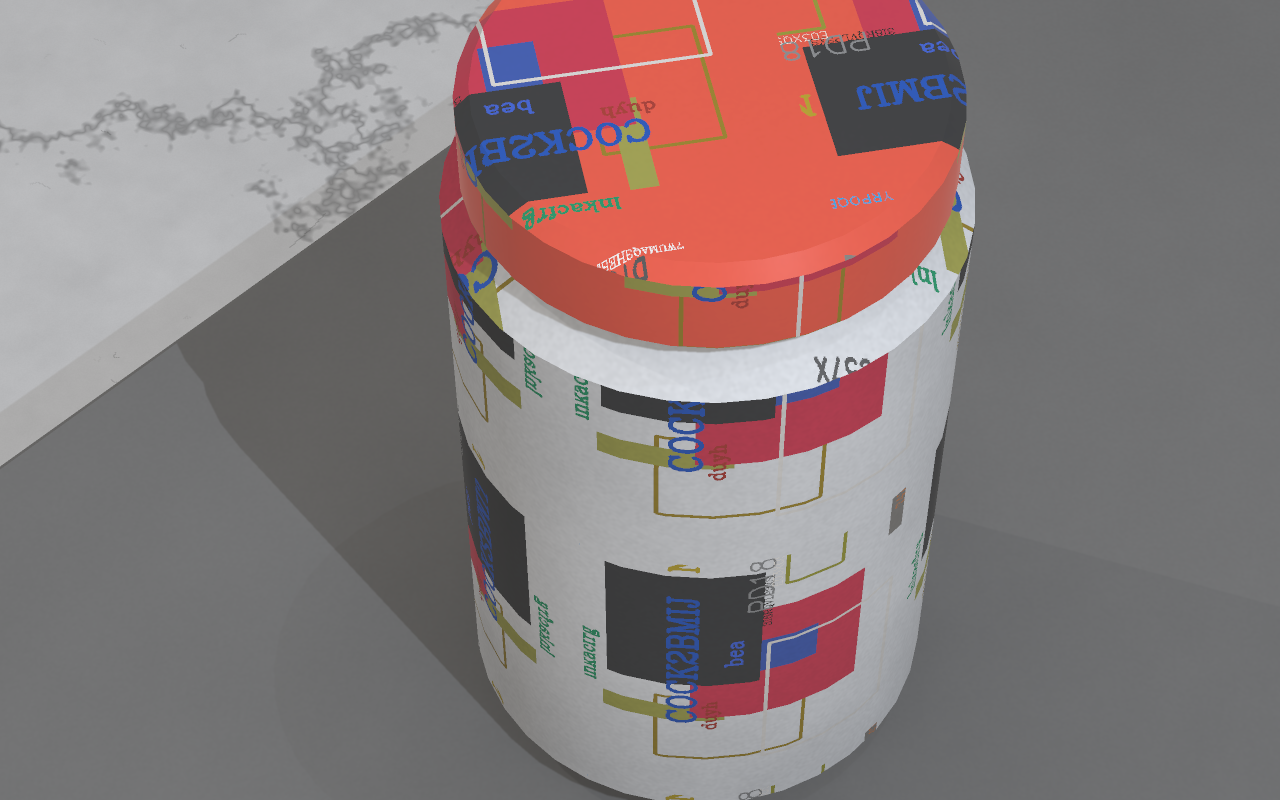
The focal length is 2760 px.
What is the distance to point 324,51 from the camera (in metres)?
1.618

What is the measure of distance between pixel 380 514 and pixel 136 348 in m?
1.062

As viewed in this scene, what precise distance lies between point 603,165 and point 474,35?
1.10 inches

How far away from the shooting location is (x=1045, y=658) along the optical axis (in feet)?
1.398

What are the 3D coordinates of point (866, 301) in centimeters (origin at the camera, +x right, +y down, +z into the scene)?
(2.7, -1.2, 32.8)

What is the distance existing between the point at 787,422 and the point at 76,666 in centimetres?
14.4

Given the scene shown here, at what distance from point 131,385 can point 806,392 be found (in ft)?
0.546

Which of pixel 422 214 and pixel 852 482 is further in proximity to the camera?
pixel 422 214

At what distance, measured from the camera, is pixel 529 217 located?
32.2 centimetres

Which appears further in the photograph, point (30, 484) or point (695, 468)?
point (30, 484)

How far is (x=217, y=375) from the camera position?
0.461 meters

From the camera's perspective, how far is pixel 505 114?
0.330 meters

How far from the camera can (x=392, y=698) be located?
422 mm

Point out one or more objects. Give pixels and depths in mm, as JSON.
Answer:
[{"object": "jar", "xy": [703, 372], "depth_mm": 328}]

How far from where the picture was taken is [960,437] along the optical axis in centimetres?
45.3

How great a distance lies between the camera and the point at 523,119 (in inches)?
12.99

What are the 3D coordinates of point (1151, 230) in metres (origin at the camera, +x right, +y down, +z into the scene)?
(0.089, -0.030, 0.481)

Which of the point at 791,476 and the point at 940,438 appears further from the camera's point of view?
the point at 940,438
